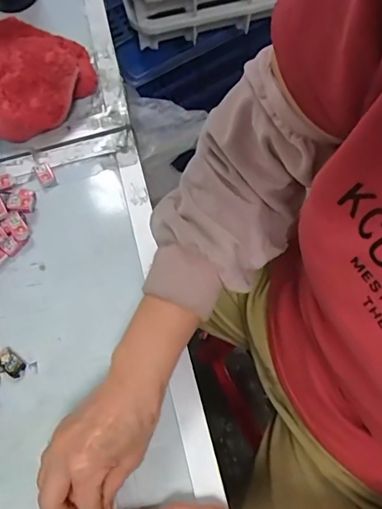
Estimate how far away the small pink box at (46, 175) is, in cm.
49.3
